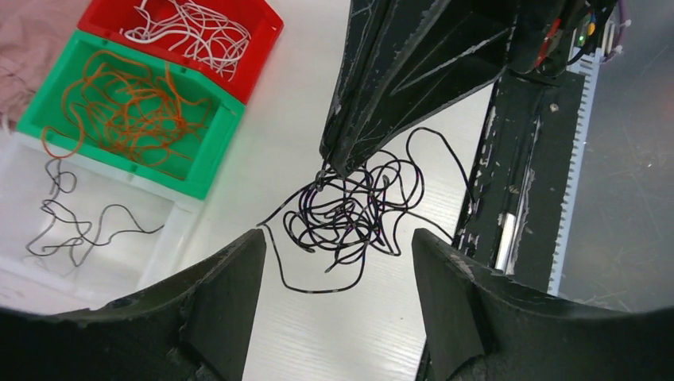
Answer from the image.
In this image, the depth of the spot at (493, 182) is roughly 0.427 m.
In this image, the depth of the spot at (174, 124) is roughly 0.408 m.
In this image, the depth of the spot at (569, 143) is roughly 0.441 m.
In this image, the depth of the spot at (430, 35) is roughly 0.116 m.
